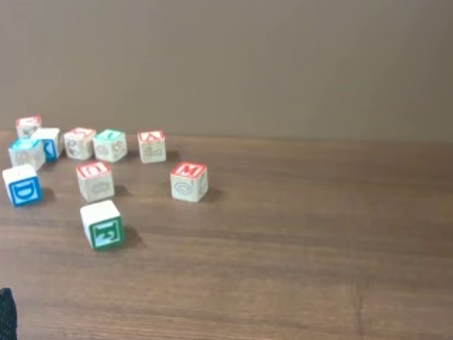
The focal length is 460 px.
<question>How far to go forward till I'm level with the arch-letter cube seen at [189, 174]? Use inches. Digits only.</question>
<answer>14.0</answer>
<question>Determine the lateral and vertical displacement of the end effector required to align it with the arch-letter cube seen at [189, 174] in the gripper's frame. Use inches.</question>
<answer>2.0 left, then 5.9 down</answer>
